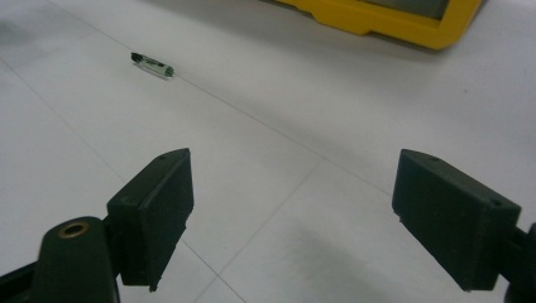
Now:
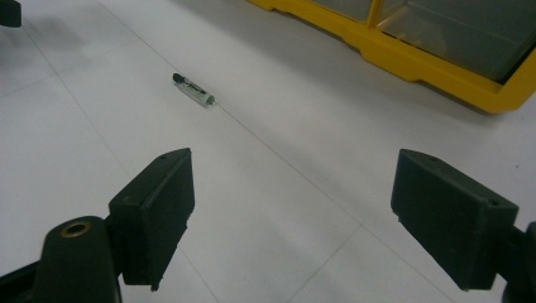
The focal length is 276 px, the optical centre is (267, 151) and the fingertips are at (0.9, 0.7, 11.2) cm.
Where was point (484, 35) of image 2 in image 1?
out of view
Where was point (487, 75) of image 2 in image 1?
[429, 13]
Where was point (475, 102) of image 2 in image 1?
[422, 42]
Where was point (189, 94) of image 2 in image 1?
[149, 70]
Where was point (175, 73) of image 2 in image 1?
[133, 53]
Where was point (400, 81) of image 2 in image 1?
[352, 36]
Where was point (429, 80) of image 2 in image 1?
[379, 29]
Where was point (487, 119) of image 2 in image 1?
[434, 56]
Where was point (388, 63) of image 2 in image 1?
[340, 21]
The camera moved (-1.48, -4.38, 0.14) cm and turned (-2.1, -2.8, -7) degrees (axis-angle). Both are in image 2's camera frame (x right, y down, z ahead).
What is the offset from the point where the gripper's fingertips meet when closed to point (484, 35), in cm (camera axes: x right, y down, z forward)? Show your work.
In image 1: out of view, so can't triangulate
Depth ~ 20.1 cm
Right of the camera ~ 16.0 cm
Down from the camera ~ -8.5 cm
From the fingertips = (right, down, depth) - fingertips = (16.0, -8.5, 20.1) - (0.9, 0.7, 11.2) = (15.1, -9.2, 8.9) cm
Between the fingers? no
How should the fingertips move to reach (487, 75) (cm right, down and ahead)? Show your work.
In image 1: (429, 13)
Lens distortion: small
With the camera's turn undone = (429, 13) rotated by (2.1, 2.8, 7) degrees = (468, 18)
Shift in y = 18 - 75 = -57 px
Pixels from centre = 18 - 151 = -133 px
Depth = (focal length * move down - pixels from centre * move ahead) / shift = (276 * (-4.38) - (-133) * 0.14) / (-57) = (-1208.88 - (-18.62)) / (-57) = -1190.26 / (-57) = 20.9 cm
Right of the camera ~ 16.9 cm
Down from the camera ~ -5.8 cm
From the fingertips = (right, down, depth) - fingertips = (16.9, -5.8, 20.9) - (0.9, 0.7, 11.2) = (16.0, -6.5, 9.7) cm
Between the fingers? no
